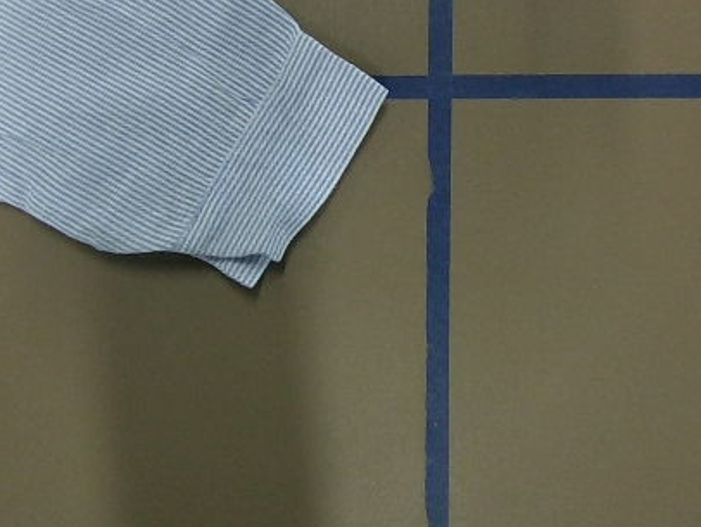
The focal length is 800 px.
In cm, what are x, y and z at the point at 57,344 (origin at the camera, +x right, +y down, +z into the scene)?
(-12.4, 3.4, 34.7)

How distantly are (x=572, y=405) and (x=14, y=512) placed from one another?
242mm

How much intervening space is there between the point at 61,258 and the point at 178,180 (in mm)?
61

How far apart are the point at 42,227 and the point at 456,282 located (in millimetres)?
177

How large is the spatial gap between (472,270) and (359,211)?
5.3 cm

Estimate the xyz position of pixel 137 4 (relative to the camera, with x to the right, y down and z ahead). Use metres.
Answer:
(-0.089, -0.108, 0.330)

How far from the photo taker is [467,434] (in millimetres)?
341

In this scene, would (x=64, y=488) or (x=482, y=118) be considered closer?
(x=482, y=118)

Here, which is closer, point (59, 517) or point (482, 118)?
point (482, 118)

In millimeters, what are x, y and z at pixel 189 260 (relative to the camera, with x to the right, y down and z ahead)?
(-68, -2, 341)

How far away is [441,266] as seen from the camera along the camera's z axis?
335 mm

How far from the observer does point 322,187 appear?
0.33 metres

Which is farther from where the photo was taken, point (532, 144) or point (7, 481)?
point (7, 481)

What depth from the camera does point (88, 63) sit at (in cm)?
33.5

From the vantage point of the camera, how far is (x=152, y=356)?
34.5cm

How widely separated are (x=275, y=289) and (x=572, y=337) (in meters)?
0.13

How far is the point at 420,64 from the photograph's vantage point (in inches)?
12.87

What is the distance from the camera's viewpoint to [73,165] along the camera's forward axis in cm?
33.4

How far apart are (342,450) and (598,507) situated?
4.33 inches

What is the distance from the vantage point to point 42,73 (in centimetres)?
33.6

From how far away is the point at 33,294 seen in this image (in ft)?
1.13
